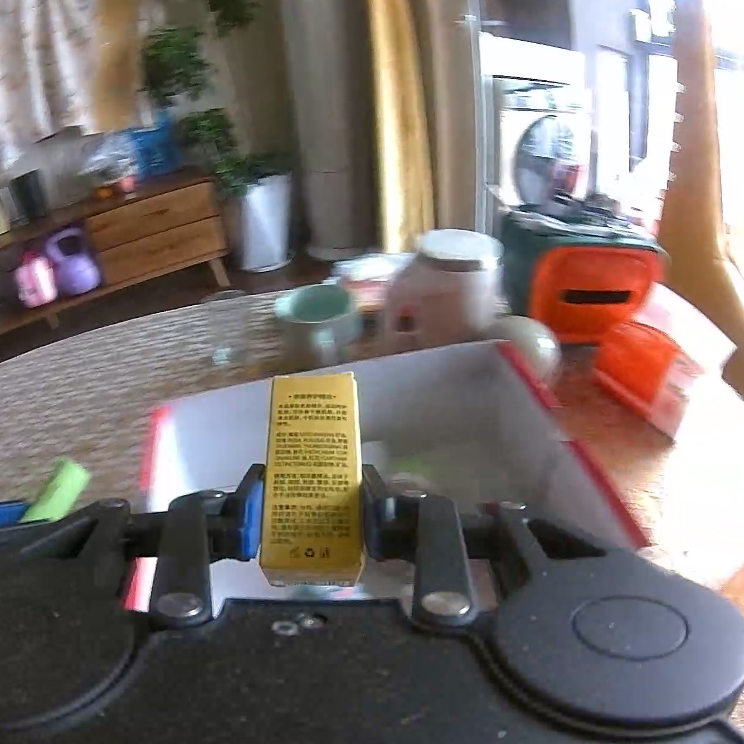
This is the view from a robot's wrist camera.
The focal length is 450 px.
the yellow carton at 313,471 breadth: 27 mm
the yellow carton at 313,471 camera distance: 127 mm
